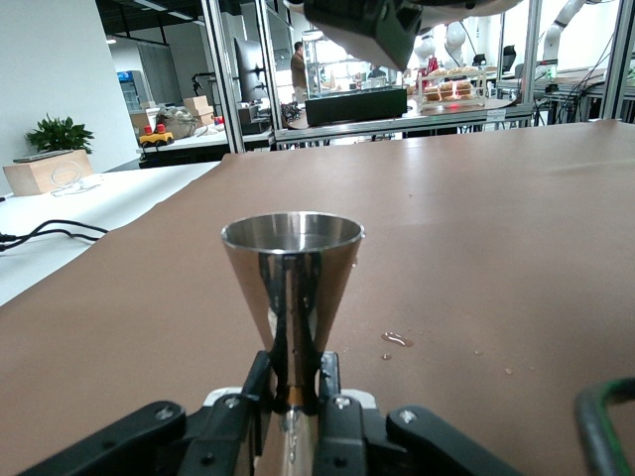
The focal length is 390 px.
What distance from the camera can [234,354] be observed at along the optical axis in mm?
331

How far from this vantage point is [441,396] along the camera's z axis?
0.864 feet

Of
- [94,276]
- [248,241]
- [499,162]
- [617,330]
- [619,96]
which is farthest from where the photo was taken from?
[619,96]

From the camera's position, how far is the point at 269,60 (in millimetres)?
1765

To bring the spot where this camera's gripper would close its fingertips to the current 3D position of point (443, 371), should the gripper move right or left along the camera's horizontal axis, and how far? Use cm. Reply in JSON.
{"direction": "right", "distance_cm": 10.1}

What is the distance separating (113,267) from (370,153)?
2.475ft

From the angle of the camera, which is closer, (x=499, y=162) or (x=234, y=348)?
(x=234, y=348)

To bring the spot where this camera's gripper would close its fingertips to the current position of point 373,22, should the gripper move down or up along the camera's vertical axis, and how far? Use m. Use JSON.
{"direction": "up", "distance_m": 0.186}

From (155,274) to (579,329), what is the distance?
1.544ft

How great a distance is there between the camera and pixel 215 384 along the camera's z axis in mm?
300

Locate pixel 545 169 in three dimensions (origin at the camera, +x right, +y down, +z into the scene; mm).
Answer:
(436, -142, 741)

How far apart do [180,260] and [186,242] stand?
67 millimetres

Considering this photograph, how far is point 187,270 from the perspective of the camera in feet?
1.647

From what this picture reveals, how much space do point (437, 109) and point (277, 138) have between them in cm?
83.0

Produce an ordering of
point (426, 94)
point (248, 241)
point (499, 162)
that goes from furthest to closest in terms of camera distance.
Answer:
point (426, 94), point (499, 162), point (248, 241)

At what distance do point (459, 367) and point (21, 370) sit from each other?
1.242 ft

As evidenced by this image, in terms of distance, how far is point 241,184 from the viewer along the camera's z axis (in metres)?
0.909

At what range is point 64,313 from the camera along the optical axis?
0.432m

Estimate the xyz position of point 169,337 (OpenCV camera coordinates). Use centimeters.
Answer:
(-14.4, 9.1, 36.5)

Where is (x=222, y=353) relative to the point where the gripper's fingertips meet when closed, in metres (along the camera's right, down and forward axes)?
(-0.075, 0.035, 0.170)

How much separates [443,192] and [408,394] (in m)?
0.478

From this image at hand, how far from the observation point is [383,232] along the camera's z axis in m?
0.545

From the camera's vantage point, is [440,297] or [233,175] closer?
[440,297]

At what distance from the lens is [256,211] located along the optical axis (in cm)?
70.4

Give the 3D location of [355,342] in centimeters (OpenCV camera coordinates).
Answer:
(3.0, 8.5, 32.7)

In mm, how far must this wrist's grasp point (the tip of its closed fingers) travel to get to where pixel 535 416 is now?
171
